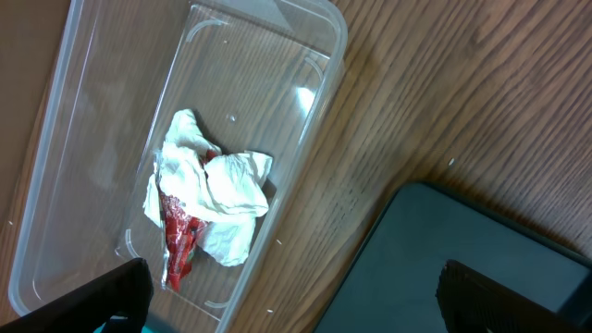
Prompt: How far must the arm move sideways so the gripper is aligned with the white napkin at x=227, y=200? Round it.
Response: left 6 cm

Prompt: Horizontal alignment with the red wrapper at x=178, y=242 requires moving which way, left or right?
Response: left

Prompt: Guess how far the white napkin at x=227, y=200 is from the lens. Round it.
Response: 26 cm

